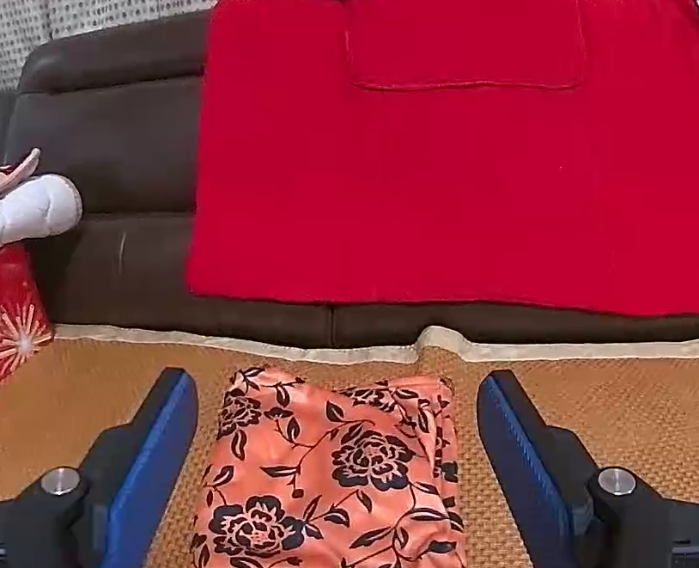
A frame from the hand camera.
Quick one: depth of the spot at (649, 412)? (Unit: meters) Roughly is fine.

~0.57 meters.

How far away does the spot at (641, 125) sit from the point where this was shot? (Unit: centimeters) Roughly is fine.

~70 centimeters.

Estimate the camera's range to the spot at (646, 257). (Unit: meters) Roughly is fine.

~0.71 meters.

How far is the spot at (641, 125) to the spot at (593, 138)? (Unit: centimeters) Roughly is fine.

~9 centimeters.

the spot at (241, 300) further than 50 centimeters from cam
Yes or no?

Yes.

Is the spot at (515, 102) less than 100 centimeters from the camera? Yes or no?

Yes.

